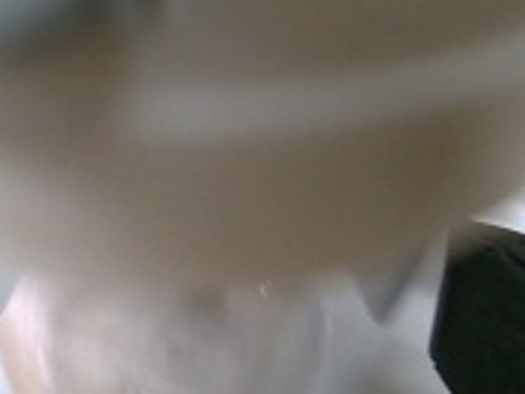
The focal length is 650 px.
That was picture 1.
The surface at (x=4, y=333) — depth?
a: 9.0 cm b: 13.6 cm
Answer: b
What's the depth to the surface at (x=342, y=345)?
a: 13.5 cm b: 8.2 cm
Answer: a
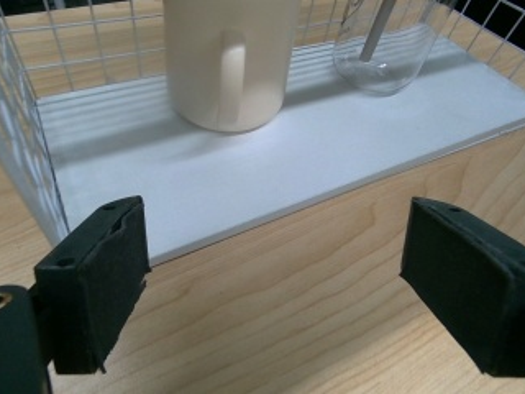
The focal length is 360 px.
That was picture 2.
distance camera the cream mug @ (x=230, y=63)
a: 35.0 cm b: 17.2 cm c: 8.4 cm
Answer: b
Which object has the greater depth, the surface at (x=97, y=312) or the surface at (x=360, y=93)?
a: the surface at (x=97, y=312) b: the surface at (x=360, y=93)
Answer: b
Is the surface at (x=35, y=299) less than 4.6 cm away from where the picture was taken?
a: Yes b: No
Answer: b
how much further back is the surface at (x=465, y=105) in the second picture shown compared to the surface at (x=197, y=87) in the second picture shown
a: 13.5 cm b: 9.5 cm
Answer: b
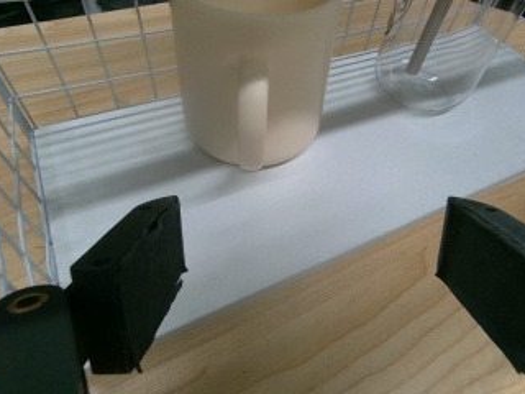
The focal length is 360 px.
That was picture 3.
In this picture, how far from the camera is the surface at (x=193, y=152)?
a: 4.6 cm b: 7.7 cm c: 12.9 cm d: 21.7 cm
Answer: d
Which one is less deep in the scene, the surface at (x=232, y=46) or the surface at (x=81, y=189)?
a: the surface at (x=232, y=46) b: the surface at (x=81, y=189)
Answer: a
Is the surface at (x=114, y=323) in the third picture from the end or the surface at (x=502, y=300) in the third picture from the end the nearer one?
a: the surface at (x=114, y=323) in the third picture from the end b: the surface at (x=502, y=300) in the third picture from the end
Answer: b
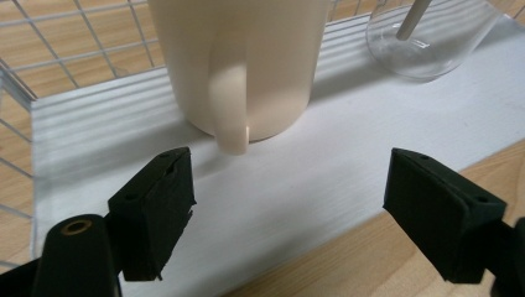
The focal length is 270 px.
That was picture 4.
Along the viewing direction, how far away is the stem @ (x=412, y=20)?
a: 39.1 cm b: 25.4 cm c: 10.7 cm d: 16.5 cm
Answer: d
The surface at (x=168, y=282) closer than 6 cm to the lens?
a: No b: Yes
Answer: a
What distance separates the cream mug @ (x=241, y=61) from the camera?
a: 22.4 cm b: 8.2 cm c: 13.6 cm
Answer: b
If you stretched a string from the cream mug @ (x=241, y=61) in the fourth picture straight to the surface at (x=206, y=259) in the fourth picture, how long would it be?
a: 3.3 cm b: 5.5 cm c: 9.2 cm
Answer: c
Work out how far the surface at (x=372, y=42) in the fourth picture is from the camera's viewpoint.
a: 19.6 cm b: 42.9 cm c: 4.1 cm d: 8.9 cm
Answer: a
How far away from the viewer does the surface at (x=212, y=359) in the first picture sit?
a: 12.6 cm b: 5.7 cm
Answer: a
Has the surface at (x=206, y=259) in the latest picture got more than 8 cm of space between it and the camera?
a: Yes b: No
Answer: a
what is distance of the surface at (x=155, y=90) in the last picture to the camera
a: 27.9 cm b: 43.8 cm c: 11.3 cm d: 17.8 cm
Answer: d
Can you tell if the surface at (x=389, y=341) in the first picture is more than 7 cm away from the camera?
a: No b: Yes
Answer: b
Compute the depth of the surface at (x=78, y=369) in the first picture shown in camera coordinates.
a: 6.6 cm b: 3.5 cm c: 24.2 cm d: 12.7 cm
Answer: d
